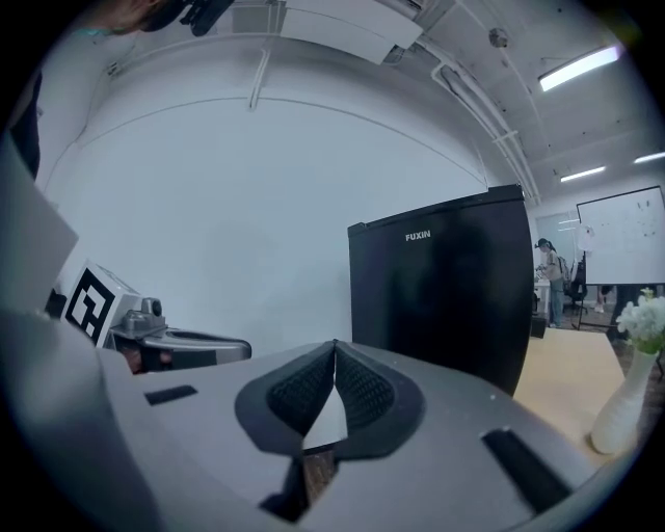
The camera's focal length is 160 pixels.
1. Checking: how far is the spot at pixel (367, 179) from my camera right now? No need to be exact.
0.82 m
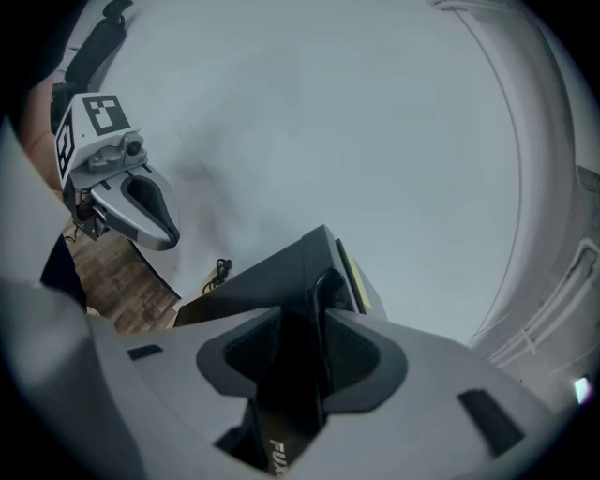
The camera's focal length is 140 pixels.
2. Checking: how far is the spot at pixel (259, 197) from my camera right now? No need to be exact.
0.42 m
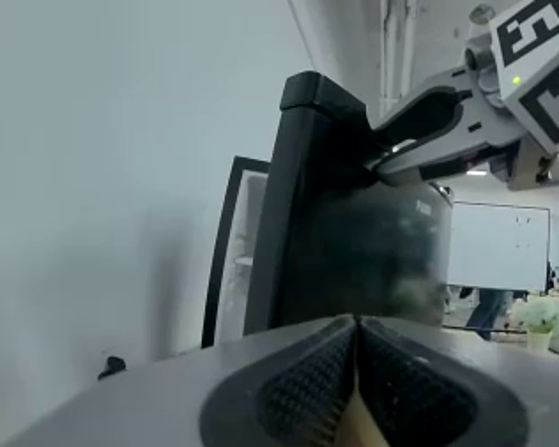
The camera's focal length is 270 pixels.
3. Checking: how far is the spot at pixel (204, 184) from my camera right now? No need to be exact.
0.81 m
